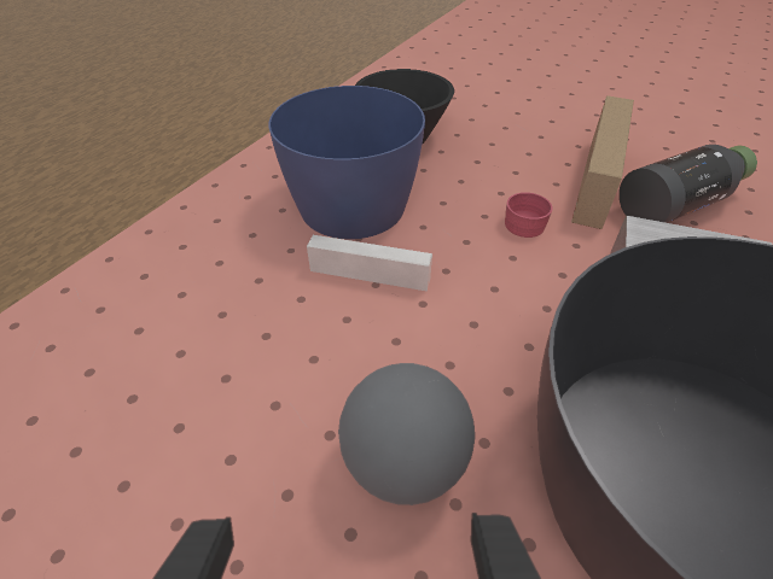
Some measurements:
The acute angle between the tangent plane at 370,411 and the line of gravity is 56 deg.
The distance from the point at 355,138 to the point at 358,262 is 14.5 centimeters.
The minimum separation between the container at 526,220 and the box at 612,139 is 2.1 centimeters.
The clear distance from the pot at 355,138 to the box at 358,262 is 2.2 centimeters.
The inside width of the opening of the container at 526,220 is 3.3 centimeters.
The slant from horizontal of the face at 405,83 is 66 deg.
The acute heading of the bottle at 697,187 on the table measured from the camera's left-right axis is 28 deg.
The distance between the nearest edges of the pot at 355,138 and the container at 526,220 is 7.7 centimeters.
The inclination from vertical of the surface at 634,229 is 90 deg.
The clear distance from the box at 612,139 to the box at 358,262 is 13.9 centimeters.
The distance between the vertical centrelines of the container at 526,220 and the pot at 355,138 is 14.6 centimeters.
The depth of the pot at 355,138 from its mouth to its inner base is 7.5 centimeters.
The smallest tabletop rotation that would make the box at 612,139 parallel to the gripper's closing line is 67 deg.
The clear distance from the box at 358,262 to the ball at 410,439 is 9.7 centimeters.
